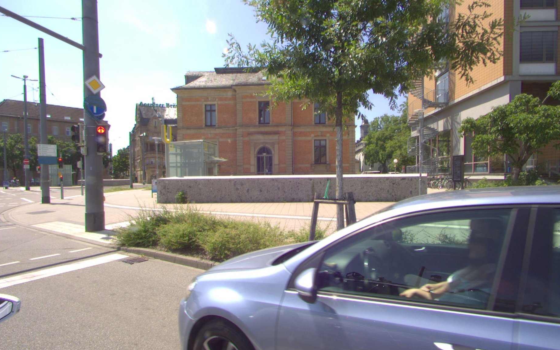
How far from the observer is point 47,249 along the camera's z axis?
696cm

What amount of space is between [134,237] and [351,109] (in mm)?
5500

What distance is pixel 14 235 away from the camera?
8891mm

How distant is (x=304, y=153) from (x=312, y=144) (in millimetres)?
1226

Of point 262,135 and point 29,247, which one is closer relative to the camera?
point 29,247

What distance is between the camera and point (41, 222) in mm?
11404

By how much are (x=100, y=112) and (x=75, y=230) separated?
363 centimetres

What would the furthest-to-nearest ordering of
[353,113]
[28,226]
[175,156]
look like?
[175,156] → [28,226] → [353,113]

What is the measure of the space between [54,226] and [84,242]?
3.59m

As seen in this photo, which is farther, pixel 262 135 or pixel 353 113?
pixel 262 135

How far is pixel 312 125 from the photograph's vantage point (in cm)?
3328

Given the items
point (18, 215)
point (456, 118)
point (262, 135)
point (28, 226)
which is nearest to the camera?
point (28, 226)

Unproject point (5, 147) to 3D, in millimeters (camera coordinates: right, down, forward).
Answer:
(-55601, -5373, 61808)

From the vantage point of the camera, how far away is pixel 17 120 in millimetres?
71188

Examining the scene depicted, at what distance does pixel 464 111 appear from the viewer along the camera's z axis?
26141 mm

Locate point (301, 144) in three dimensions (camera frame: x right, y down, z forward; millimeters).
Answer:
(2400, -3287, 33365)

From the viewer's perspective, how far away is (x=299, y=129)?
33.3m

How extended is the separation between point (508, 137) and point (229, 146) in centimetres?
2526

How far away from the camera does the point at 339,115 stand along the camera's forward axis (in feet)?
15.7

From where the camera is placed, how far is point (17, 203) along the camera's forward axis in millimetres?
19653

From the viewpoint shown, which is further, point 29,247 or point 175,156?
point 175,156

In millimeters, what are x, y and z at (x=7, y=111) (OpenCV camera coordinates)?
(-62875, -14064, 70596)

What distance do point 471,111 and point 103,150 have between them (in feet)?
88.7
